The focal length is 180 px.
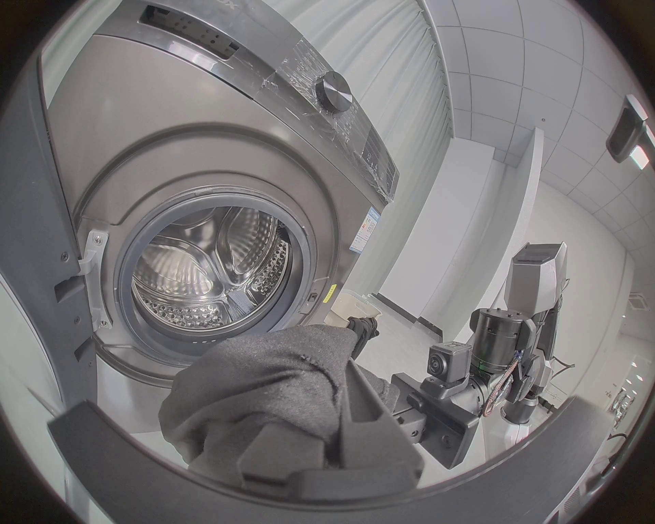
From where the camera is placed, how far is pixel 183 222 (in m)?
0.365

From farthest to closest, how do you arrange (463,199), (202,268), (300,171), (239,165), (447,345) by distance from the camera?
(463,199)
(202,268)
(300,171)
(239,165)
(447,345)

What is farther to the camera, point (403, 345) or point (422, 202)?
point (422, 202)

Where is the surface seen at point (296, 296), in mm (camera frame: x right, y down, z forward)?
(-63, 73, 360)

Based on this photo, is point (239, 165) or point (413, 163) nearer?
point (239, 165)

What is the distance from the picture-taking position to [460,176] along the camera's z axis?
2.081m

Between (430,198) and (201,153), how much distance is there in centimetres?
283.0

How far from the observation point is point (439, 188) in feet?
7.337

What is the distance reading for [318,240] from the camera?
331mm

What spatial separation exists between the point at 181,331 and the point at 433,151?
2.746m

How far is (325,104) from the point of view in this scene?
0.179 m

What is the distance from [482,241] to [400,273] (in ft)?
4.180

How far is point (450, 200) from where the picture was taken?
2.153 meters

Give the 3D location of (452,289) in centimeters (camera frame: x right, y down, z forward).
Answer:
(175.6, 39.3, 216.3)

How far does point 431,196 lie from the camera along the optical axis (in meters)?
2.291

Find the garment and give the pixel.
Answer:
(267,383)

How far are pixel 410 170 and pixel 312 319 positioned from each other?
1825 mm

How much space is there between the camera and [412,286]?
237.1 cm
